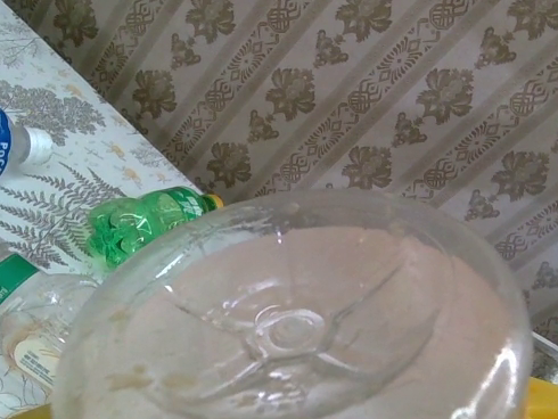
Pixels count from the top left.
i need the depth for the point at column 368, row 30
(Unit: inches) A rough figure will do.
The camera is 21 in from the point at column 368, row 30.
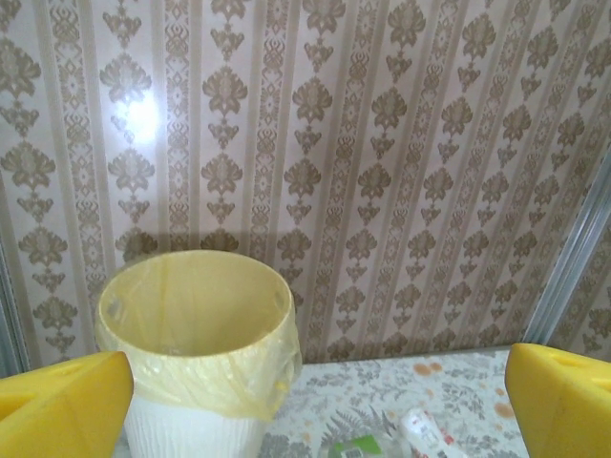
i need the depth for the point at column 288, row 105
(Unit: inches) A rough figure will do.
The camera is 24 in from the point at column 288, row 105.
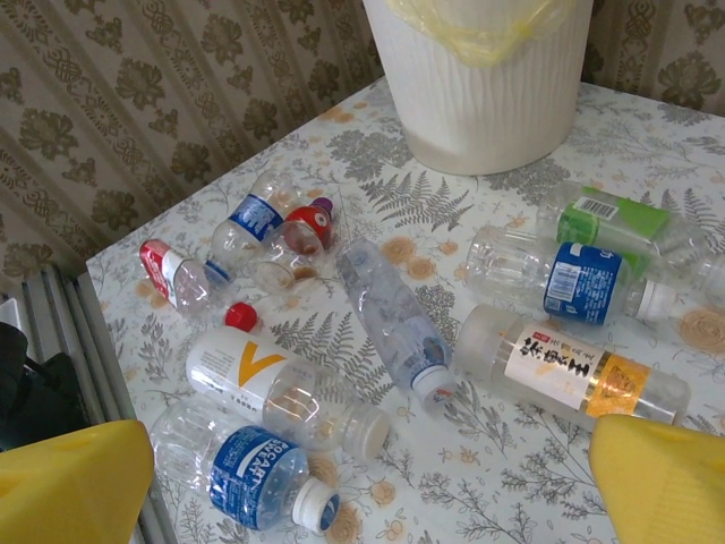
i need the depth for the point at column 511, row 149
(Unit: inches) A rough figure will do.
The camera is 20 in from the point at column 511, row 149.
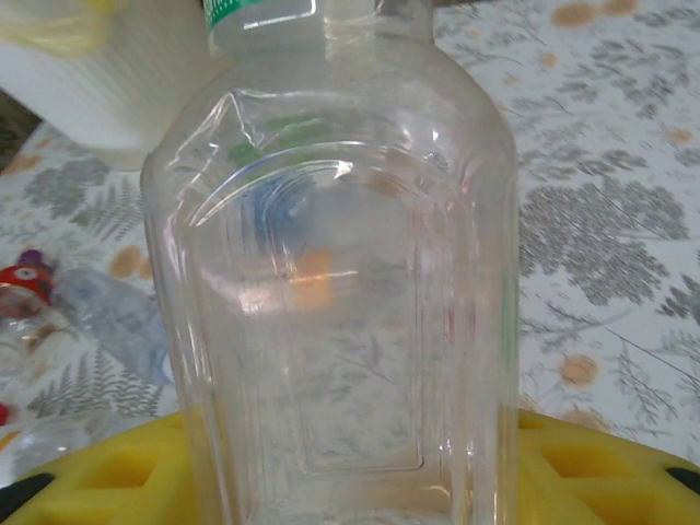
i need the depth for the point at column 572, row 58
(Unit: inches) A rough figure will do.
The camera is 16 in from the point at column 572, row 58.
